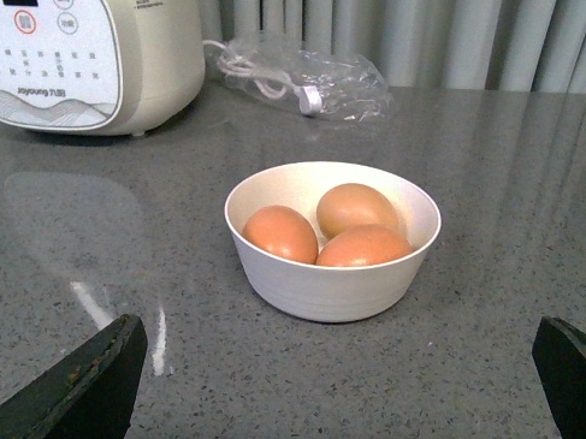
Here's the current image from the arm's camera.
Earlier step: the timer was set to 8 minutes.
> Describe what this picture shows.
Three brown eggs sit in a white bowl on a speckled gray countertop, with a cream appliance and a clear plastic bag behind it.
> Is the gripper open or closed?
The gripper is open.
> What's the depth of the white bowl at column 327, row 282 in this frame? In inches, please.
~9 inches
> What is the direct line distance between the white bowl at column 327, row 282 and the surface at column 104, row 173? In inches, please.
~10 inches
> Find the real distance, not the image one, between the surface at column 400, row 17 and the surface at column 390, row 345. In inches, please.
~21 inches
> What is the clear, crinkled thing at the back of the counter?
A plastic bag
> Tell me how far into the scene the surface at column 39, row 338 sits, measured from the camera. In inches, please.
~9 inches
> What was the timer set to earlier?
The timer was set to 8 minutes.
